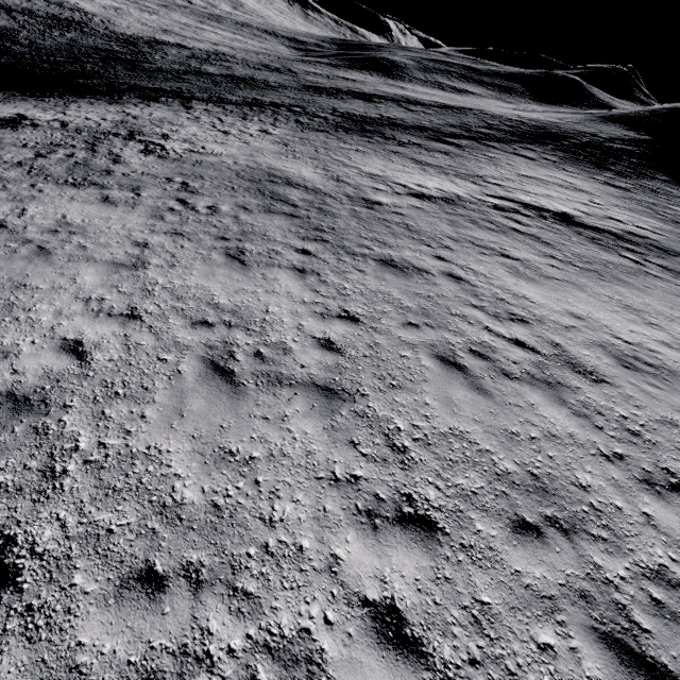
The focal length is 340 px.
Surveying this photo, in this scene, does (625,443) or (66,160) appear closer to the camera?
(625,443)

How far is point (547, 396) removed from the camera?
5.98m

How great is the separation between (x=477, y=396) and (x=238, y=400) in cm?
388

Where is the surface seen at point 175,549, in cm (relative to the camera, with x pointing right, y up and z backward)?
(-164, -210, -340)

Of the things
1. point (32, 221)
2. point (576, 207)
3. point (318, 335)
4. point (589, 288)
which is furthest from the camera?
point (576, 207)

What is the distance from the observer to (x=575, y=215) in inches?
682

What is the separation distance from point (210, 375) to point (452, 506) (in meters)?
3.88

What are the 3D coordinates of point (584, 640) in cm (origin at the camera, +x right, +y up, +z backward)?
(235, -288, -326)

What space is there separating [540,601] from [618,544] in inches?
56.2

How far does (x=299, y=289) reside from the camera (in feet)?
25.6

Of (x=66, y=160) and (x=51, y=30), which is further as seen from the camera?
(x=51, y=30)

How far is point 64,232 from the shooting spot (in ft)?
28.7

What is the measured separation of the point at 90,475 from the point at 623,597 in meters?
5.96

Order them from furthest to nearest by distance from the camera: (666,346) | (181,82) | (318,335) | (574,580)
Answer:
(181,82) → (666,346) → (318,335) → (574,580)

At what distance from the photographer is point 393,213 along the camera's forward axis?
44.2ft

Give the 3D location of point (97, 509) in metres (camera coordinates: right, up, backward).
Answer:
(-2.57, -1.79, -3.60)

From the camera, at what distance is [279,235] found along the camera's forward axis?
10.2 meters

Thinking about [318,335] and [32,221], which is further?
[32,221]

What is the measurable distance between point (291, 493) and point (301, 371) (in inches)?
82.7

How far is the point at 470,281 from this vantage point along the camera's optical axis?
368 inches

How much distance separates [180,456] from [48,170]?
15.0m

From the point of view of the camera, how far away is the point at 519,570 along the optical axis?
3680 millimetres

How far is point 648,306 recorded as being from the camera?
991cm
